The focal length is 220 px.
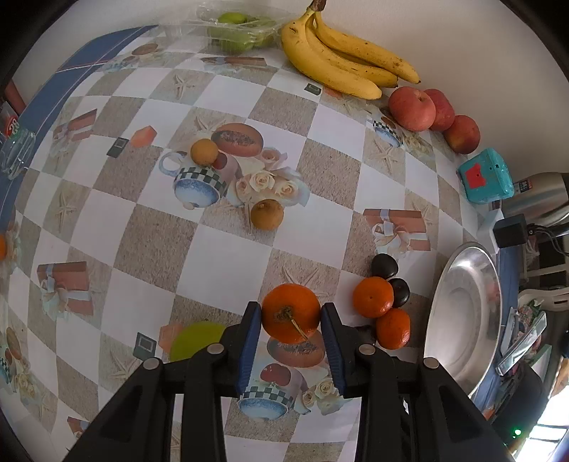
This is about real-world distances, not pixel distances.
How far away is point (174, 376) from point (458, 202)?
1.308 ft

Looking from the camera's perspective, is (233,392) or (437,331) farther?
(437,331)

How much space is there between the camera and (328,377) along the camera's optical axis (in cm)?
17.9

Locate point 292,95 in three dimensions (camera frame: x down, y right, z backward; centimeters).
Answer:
(-18.9, 0.5, -21.8)

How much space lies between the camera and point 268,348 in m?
0.171

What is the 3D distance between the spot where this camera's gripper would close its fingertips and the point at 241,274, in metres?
0.061

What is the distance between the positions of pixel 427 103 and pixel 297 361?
0.365 m

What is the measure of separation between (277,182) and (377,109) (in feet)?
0.694

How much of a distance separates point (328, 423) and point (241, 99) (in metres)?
0.363

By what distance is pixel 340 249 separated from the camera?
0.201m

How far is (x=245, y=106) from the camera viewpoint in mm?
201

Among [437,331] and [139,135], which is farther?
[437,331]

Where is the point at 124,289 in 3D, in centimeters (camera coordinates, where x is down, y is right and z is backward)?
(3.4, -14.1, -14.8)

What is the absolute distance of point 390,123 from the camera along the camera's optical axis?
25.5 centimetres

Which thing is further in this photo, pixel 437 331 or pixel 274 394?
pixel 437 331

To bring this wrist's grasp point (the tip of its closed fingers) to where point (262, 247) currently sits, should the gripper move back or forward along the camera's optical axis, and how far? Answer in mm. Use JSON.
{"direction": "forward", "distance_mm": 54}

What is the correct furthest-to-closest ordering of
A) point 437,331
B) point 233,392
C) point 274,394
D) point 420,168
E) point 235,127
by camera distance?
point 420,168 > point 437,331 > point 235,127 > point 274,394 > point 233,392

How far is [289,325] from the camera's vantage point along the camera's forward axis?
0.116 metres

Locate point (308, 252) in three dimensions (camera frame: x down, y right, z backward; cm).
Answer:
(0.3, 1.8, -19.4)

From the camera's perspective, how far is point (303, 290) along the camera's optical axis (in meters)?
0.125

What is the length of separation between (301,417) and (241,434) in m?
0.060

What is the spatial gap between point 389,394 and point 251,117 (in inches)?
9.79

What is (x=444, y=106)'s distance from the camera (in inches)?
9.25

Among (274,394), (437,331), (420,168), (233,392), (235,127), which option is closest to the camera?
(233,392)

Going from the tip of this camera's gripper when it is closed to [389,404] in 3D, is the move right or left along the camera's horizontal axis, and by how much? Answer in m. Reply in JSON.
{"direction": "right", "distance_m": 0.030}

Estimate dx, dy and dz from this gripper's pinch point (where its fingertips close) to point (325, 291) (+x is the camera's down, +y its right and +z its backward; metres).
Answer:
(0.002, 0.034, -0.061)

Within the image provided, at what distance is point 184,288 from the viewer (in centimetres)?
16.3
